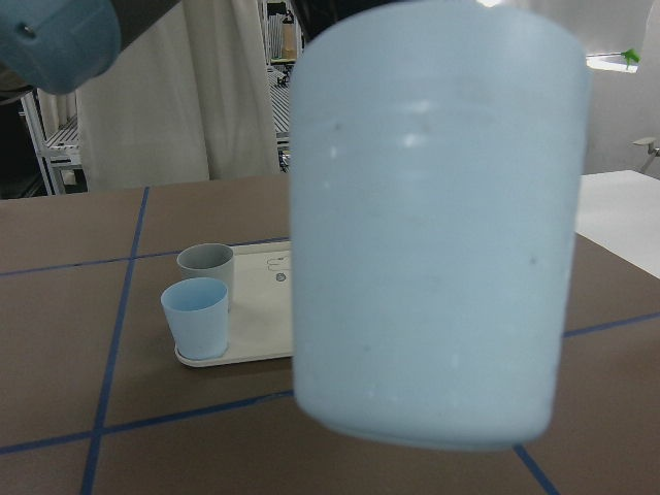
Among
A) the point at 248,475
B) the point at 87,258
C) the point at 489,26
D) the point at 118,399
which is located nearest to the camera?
the point at 489,26

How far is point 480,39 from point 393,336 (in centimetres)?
6.7

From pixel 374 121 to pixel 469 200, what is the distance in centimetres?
2.8

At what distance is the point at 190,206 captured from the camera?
1.06 m

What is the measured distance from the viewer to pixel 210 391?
539mm

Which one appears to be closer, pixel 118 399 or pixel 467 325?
pixel 467 325

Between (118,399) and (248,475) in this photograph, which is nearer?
(248,475)

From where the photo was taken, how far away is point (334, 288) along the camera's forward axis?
4.45 inches

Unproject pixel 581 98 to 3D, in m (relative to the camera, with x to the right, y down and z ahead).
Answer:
(0.060, -0.036, 0.115)

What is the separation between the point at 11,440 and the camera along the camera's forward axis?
480 millimetres

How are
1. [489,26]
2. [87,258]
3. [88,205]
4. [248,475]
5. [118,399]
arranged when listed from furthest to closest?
1. [88,205]
2. [87,258]
3. [118,399]
4. [248,475]
5. [489,26]

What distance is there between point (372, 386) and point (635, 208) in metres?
1.41

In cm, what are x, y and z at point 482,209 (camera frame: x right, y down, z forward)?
(3.3, -0.8, 10.3)

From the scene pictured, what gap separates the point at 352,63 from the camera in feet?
0.36

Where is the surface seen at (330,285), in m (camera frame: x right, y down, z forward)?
(0.000, 0.009, 0.114)

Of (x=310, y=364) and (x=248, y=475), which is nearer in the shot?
(x=310, y=364)

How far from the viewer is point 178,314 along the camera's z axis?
0.54m

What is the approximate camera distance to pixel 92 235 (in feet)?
3.04

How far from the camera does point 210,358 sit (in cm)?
58.1

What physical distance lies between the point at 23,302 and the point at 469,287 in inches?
30.95

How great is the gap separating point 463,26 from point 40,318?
0.74 m

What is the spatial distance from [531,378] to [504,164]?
0.05 meters

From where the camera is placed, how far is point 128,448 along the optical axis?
47.0 cm
